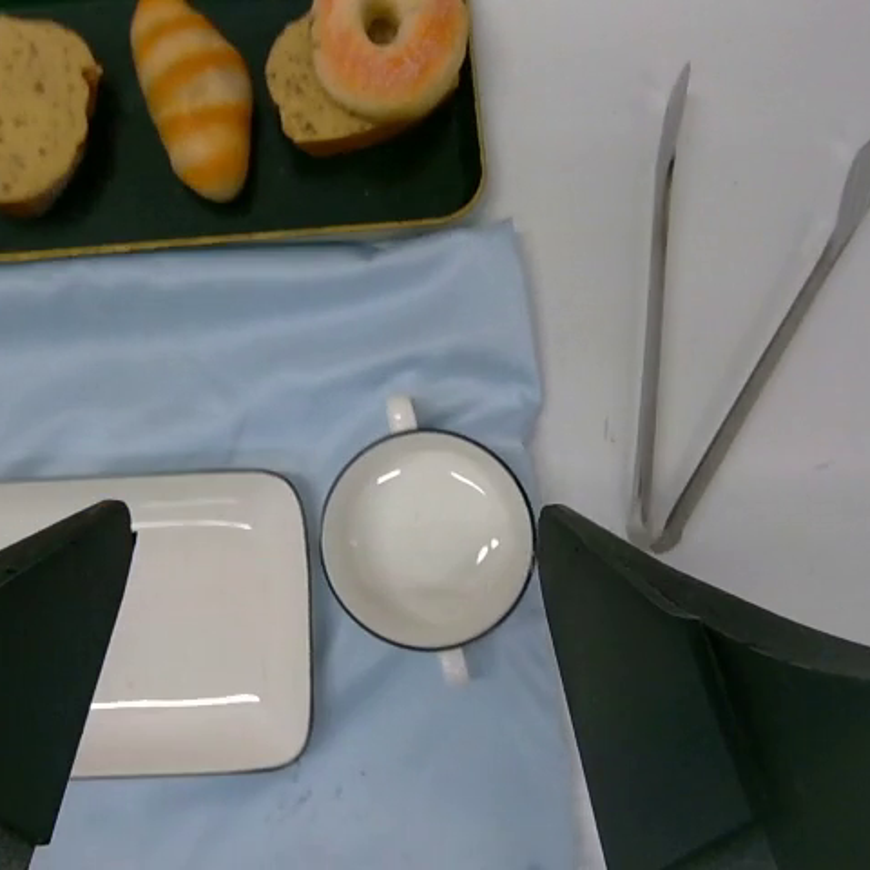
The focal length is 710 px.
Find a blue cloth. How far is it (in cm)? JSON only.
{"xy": [218, 347], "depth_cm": 40.1}
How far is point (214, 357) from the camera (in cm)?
40.1
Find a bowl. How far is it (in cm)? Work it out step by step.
Location: (428, 537)
Edge pixels: (350, 461), (505, 616)
Apparent span = √((505 − 350)² + (616 − 461)²) = 219 px
Actual span ≈ 10.6 cm
Distance = focal length × actual span ÷ apparent span = 710 × 10.6 ÷ 219 = 34.4 cm
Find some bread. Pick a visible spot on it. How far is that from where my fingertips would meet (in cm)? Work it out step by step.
Where the fingertips would meet: at (330, 521), depth ≈ 14.9 cm
Bread: at (193, 95), depth ≈ 39.1 cm
Forward = object depth − fingertip depth = 39.1 − 14.9 = 24.2 cm
Right of the fingertips ≈ -8.6 cm
Down from the fingertips ≈ -20.4 cm
Distance = √(forward² + right² + down²) = √(24.2² + (-8.6)² + (-20.4)²) = 32.8 cm
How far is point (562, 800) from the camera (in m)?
0.367
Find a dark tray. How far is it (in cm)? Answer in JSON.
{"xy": [218, 216], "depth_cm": 41.4}
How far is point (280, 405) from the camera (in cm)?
39.8
